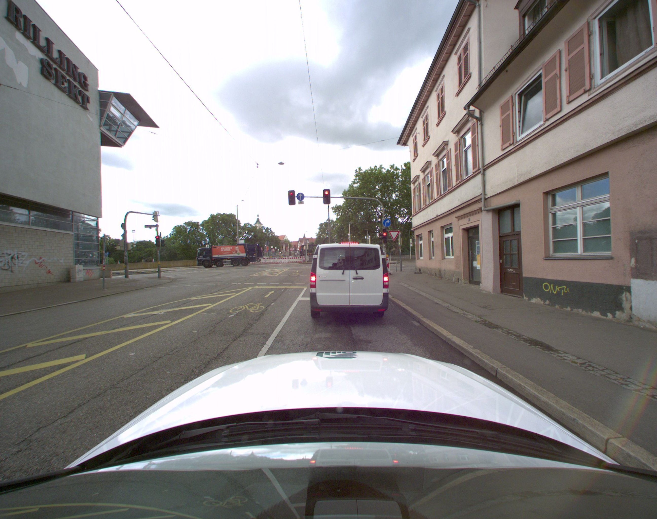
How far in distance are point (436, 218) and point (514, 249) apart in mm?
6229

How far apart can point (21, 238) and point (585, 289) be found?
24278mm

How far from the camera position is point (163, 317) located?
6.48 meters

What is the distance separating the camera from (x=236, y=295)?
32.2ft

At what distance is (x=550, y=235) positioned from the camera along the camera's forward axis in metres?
6.83

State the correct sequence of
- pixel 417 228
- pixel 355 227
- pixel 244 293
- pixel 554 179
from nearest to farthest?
pixel 554 179, pixel 244 293, pixel 417 228, pixel 355 227

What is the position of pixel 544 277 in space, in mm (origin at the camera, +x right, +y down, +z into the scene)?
(5894, 530, 6863)

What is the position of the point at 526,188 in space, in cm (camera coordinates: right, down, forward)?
(580, -207, 737)

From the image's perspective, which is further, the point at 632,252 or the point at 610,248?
the point at 610,248

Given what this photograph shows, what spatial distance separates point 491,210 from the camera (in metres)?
9.01

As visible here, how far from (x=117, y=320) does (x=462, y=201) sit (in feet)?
42.7

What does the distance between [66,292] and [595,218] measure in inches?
801

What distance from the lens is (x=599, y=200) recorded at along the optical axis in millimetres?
5521

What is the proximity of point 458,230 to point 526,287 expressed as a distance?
480 cm

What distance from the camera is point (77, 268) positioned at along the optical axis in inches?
651

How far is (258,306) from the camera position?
756 centimetres

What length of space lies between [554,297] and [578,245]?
56.8 inches

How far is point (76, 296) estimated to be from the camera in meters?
11.1

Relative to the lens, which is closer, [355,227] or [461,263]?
[461,263]

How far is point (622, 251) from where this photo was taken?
500 cm

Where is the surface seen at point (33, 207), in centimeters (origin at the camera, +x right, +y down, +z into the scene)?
(-1727, -288, 1418)

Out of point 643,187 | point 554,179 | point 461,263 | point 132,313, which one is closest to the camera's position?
point 643,187

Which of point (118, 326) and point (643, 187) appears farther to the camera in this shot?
point (118, 326)
